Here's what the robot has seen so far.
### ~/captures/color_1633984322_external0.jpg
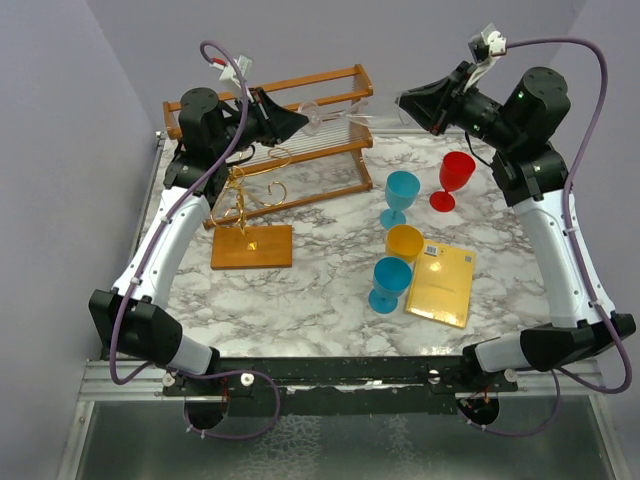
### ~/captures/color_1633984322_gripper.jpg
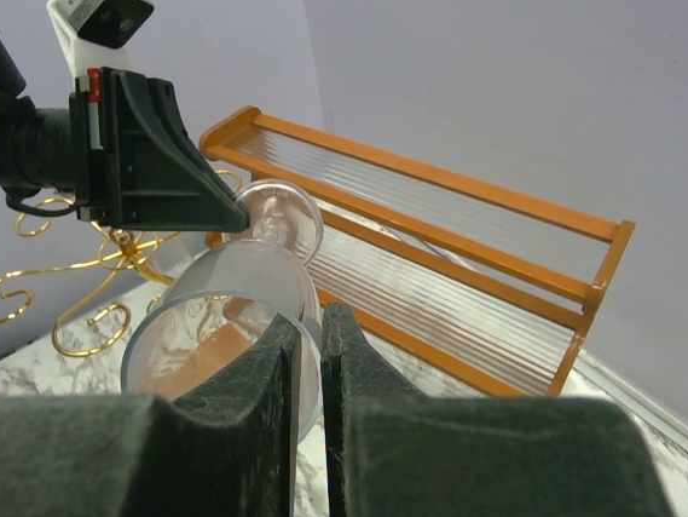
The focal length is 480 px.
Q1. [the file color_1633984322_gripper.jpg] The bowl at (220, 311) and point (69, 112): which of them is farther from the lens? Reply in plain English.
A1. That's point (69, 112).

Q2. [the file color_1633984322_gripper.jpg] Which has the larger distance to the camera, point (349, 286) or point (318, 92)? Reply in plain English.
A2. Point (318, 92) sits farther back.

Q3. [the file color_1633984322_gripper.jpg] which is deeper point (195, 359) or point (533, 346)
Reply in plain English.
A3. Point (533, 346), it's more distant.

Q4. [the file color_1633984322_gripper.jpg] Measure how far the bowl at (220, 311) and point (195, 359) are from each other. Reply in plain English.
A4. My estimate is 0.018 metres.

